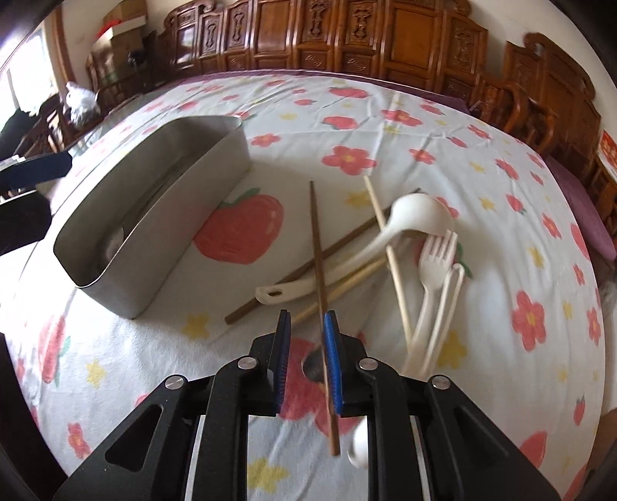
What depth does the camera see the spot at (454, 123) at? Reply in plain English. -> 32.7 centimetres or so.
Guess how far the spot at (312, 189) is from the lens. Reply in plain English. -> The camera is 21.1 centimetres from the spot at (312, 189).
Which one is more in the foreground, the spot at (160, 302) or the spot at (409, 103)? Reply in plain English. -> The spot at (160, 302) is in front.
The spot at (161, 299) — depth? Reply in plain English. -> The spot at (161, 299) sits about 15.4 centimetres away.
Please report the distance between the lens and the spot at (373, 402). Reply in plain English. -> 6.4 centimetres.
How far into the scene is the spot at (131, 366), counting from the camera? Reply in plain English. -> It's 12.4 centimetres away.
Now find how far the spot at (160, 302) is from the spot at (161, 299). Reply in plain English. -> 0.3 centimetres or so.
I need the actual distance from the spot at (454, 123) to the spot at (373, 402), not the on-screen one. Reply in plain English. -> That's roughly 47.4 centimetres.
